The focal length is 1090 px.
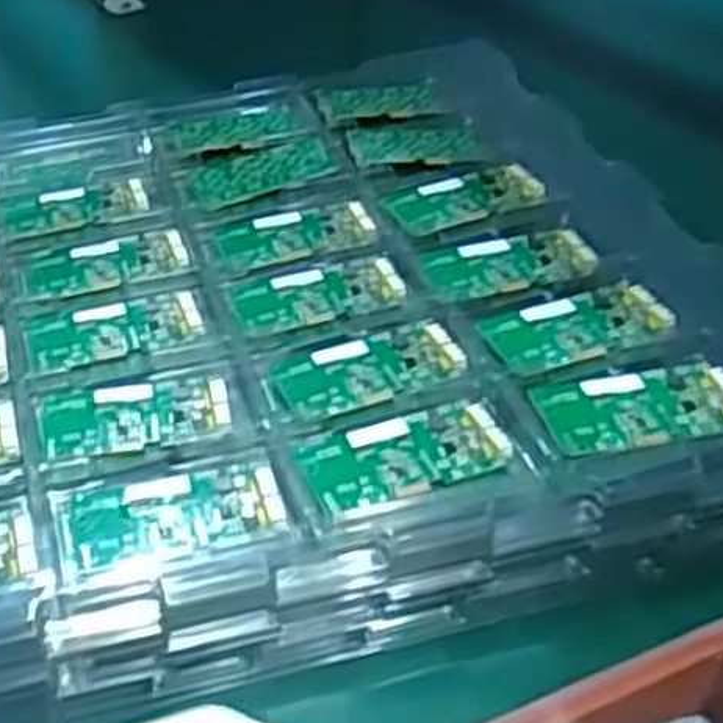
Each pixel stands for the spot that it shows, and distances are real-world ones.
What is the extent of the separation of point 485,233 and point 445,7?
2.070 ft

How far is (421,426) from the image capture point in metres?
0.548

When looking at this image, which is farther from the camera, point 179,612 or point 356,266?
point 356,266

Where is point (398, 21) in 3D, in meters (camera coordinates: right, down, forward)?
(0.041, -0.385, 1.233)

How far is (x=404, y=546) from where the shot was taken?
0.498 m

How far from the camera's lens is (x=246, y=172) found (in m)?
0.728

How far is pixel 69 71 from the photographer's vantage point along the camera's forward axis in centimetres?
118.8

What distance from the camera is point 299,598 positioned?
0.492 metres

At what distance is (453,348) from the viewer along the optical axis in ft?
1.930

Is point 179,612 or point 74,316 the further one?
point 74,316

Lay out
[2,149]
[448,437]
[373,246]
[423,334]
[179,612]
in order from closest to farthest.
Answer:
[179,612]
[448,437]
[423,334]
[373,246]
[2,149]

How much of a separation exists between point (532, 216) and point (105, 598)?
1.209 ft

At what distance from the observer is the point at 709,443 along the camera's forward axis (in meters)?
0.546

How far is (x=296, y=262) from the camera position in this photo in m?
0.658

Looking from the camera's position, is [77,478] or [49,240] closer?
[77,478]

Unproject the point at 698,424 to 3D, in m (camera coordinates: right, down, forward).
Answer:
(0.158, 0.029, 0.556)

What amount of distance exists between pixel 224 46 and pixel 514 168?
605 millimetres

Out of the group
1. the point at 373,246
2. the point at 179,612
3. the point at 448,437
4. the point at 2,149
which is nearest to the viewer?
the point at 179,612

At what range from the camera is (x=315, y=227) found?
68.1 centimetres

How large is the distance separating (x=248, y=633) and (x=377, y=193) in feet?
1.060

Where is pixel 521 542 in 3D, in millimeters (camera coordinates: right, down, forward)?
(70, 80, 515)

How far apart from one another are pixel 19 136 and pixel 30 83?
1.474 feet

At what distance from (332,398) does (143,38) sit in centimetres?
79.6
